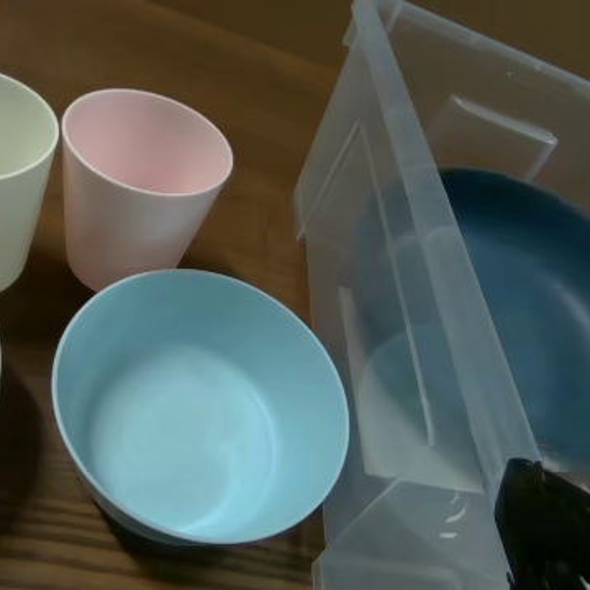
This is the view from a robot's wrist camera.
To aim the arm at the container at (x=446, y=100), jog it 13.5 cm to the right and 3.3 cm up.
